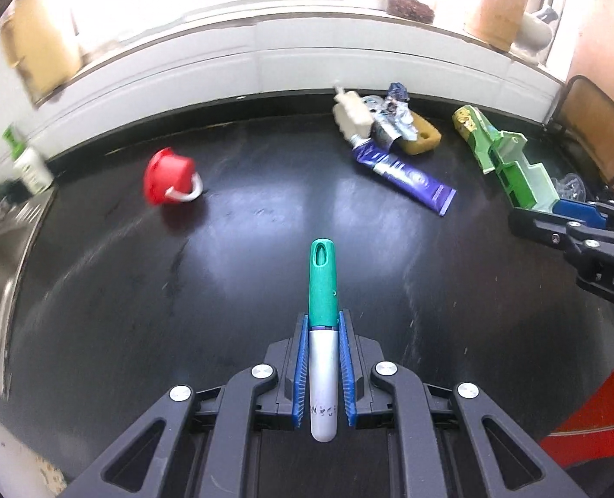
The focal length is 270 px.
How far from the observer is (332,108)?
37.9cm

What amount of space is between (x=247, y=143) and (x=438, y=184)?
27.1 centimetres

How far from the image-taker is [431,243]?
0.27 m

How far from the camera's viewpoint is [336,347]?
0.11 metres

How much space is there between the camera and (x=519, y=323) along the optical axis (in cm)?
22.0

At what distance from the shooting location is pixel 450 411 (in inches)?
2.26

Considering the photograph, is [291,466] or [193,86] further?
[193,86]

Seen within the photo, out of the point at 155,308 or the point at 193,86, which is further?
the point at 193,86

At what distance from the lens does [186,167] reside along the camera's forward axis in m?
0.26

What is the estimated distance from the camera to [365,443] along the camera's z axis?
0.568ft

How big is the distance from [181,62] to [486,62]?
0.49 m

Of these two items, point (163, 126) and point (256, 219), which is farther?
point (163, 126)

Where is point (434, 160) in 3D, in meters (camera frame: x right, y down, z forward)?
(0.187, -0.132, 0.346)

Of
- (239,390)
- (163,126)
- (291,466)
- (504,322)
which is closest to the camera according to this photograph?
(239,390)

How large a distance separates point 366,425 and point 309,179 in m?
0.29

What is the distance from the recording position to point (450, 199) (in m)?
0.30

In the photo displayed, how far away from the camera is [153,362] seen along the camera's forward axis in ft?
0.67

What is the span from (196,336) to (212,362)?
29mm

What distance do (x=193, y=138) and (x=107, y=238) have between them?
8.01 inches

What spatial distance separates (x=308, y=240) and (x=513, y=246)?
27.0 centimetres

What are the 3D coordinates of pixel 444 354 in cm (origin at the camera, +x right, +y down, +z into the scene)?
(12.8, 9.9, 21.1)

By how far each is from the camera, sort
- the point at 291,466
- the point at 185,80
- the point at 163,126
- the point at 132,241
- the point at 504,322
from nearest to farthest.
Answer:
the point at 291,466
the point at 504,322
the point at 132,241
the point at 185,80
the point at 163,126

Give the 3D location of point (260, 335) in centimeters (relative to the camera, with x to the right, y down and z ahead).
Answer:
(-4.1, 7.6, 22.3)
